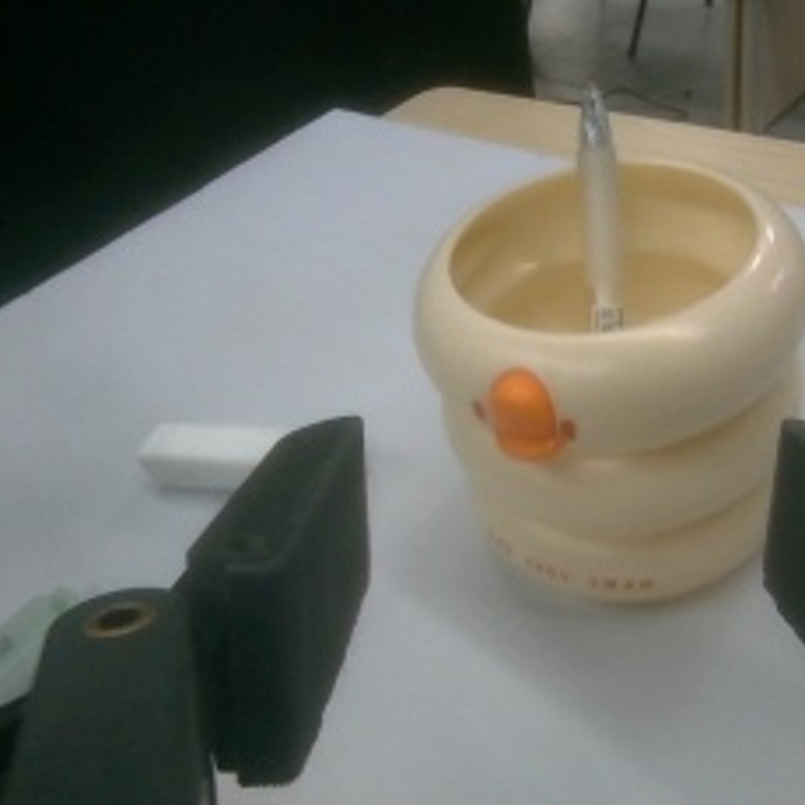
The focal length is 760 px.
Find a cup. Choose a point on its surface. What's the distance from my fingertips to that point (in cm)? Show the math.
Where the fingertips would meet: at (559, 464), depth ~ 11.2 cm
Cup: at (617, 376), depth ~ 16.4 cm
Forward = object depth - fingertip depth = 16.4 - 11.2 = 5.2 cm
Right of the fingertips ~ 1.7 cm
Down from the fingertips ~ -1.6 cm
Total distance = sqrt(forward**2 + right**2 + down**2) = sqrt(5.2**2 + 1.7**2 + (-1.6)**2) = 5.7 cm
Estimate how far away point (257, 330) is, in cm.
37.4
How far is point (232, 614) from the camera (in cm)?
6.7
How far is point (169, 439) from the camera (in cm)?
29.7
